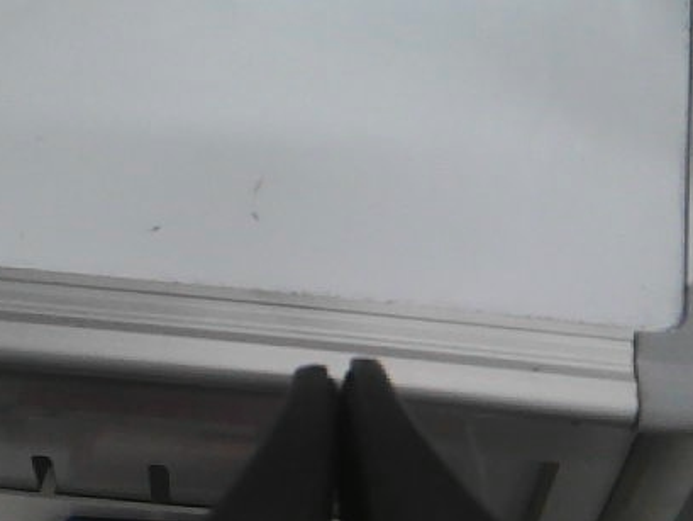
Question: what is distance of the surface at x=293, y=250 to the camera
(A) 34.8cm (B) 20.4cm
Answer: B

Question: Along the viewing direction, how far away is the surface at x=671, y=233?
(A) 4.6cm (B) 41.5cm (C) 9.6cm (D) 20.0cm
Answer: D

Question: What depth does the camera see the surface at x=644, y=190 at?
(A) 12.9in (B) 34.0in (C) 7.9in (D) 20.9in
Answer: C

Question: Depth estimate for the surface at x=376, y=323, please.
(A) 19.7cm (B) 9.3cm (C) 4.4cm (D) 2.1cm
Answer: A

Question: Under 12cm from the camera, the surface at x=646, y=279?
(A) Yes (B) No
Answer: B

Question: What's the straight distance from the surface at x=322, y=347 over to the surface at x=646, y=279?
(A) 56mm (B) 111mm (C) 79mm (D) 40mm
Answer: C

